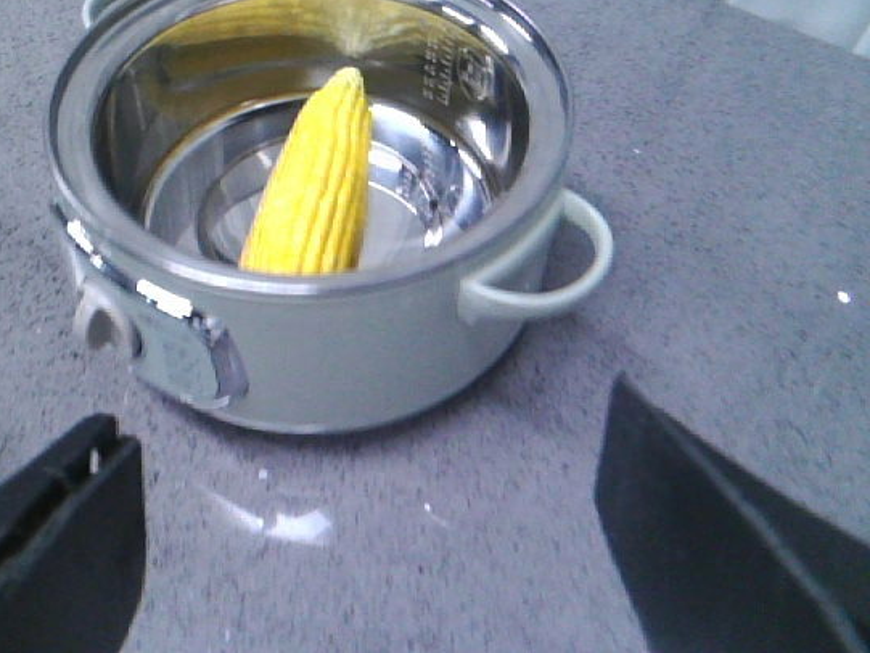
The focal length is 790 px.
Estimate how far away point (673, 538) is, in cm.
9.3
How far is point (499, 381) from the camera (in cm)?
41.9
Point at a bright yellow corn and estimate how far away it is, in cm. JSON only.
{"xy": [311, 217], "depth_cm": 36.6}
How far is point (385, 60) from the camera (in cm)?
45.5
